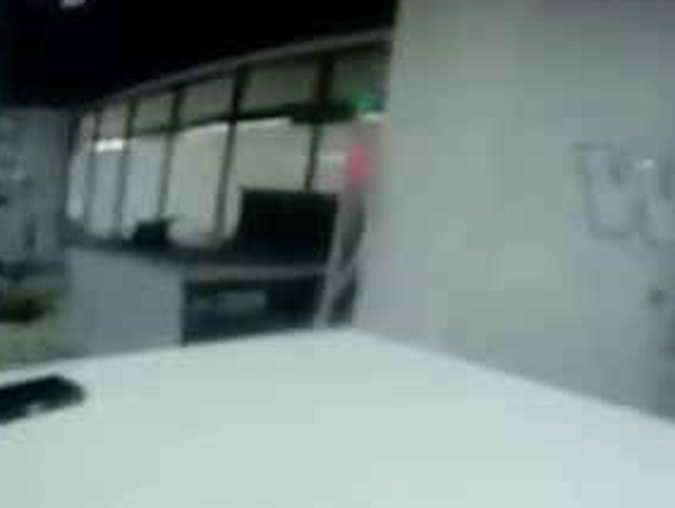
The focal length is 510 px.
Query: Depth estimate for the point at (140, 300), please. Use m. Format: JSON
Result: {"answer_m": 2.24}
Query: What is the distance between the point at (288, 73) and the point at (192, 494), measured point to point, in m? Format: JSON
Result: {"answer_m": 4.17}
Query: The point at (393, 233) is how far from the camera, in m? Format: JSON
Result: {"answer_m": 2.88}
Query: If I'm looking through this camera, how far away is the point at (192, 494), in m? Format: JSON
Result: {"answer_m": 0.37}
Query: Does the point at (530, 13) lie farther from the camera than the point at (341, 425)? Format: JSON
Result: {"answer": true}
Query: I want to know how far the point at (298, 87) is from the camera. Use m. Format: JSON
Result: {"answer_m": 4.08}
Query: Estimate the camera's range to the point at (288, 73). Use m. Format: JSON
Result: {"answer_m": 4.14}
